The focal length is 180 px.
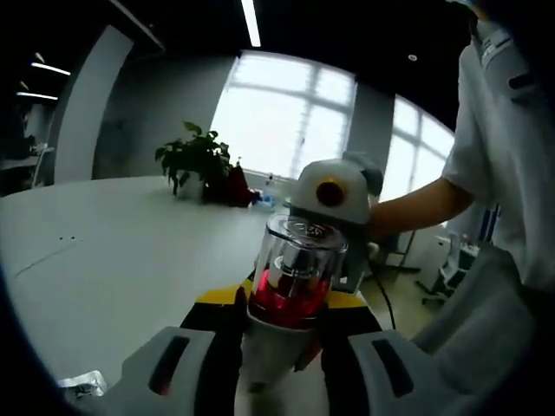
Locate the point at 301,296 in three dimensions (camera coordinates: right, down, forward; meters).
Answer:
(0.010, 0.043, 0.081)

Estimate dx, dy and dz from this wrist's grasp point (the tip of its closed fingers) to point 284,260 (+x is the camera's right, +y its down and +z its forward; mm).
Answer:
(4, -27, -44)

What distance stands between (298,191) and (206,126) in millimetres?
2426

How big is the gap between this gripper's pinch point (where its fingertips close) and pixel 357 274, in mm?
75

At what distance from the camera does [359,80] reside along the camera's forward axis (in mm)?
2055

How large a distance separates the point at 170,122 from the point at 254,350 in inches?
110.61

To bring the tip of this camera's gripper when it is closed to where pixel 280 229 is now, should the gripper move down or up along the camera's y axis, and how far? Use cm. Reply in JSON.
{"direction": "up", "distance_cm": 4.0}

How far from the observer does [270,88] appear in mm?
2134

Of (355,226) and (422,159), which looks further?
(422,159)

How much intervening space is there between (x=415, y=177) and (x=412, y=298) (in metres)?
1.830

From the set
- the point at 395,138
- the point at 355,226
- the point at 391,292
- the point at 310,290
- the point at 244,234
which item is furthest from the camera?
the point at 395,138

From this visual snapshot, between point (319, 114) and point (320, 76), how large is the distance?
643 mm

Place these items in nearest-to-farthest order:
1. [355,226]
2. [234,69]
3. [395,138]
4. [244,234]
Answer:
[355,226], [244,234], [234,69], [395,138]

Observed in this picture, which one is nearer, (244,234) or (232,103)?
(244,234)

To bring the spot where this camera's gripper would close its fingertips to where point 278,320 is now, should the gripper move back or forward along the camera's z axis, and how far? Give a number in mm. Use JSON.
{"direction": "back", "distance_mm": 47}

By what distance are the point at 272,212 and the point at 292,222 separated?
2.671 feet

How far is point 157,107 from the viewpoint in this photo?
6.480ft

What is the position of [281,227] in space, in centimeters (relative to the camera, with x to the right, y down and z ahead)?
(0.0, 0.9, 8.9)

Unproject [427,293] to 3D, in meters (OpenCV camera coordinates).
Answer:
(2.099, 1.226, 1.789)

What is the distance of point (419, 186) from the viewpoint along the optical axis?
236.5 cm

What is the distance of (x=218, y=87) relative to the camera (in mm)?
2029

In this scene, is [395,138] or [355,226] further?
[395,138]

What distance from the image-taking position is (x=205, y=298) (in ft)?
0.285

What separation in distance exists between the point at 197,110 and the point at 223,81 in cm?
55.4

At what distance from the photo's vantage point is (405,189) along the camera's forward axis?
2.358 m

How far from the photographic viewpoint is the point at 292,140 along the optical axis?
2.263 meters

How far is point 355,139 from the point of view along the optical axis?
7.268ft
